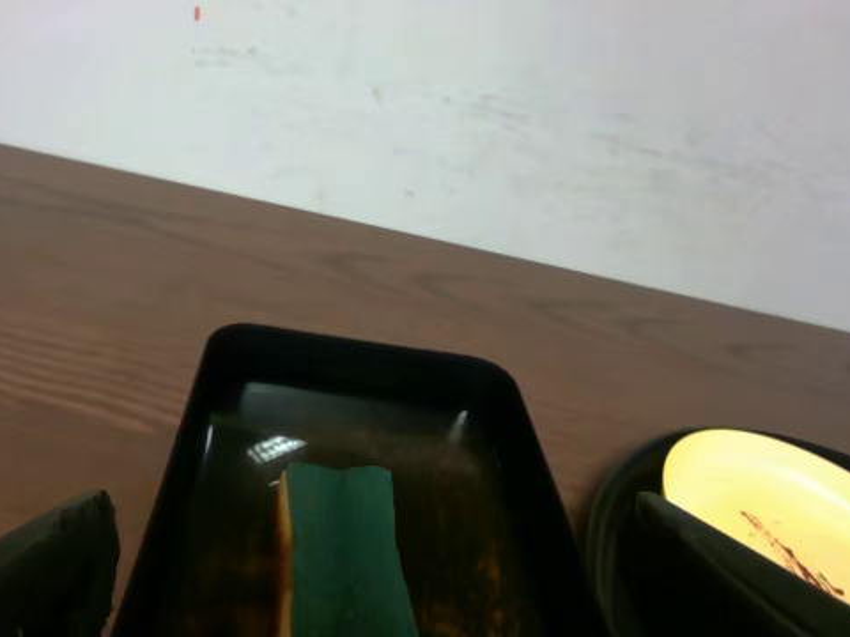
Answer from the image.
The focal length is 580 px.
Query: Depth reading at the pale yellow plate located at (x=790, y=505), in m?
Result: The camera is separated from the pale yellow plate located at (x=790, y=505) by 0.358 m.
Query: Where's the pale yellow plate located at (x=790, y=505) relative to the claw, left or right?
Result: The pale yellow plate located at (x=790, y=505) lies to the gripper's right.
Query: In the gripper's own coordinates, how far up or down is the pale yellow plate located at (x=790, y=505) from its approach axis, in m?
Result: For the arm to point straight at the pale yellow plate located at (x=790, y=505), its up/down shift in the end effector's frame is 0.190 m down.
